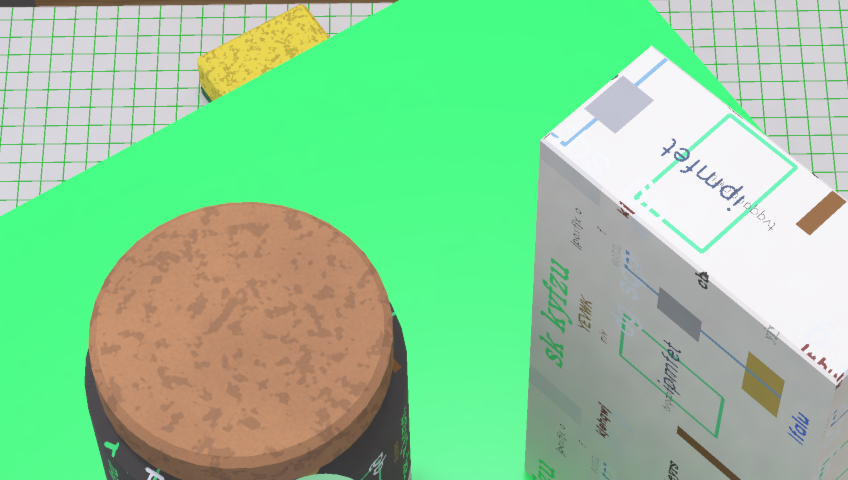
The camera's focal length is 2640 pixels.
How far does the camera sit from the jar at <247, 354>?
Approximately 61.9 centimeters

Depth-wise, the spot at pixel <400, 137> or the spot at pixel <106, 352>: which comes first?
The spot at pixel <106, 352>

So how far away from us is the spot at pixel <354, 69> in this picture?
Approximately 83.2 centimeters

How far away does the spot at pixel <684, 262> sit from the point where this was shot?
Approximately 59.4 centimeters

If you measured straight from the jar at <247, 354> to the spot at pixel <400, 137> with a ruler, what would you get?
Approximately 21.0 centimeters

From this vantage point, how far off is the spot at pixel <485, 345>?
Approximately 78.0 centimeters

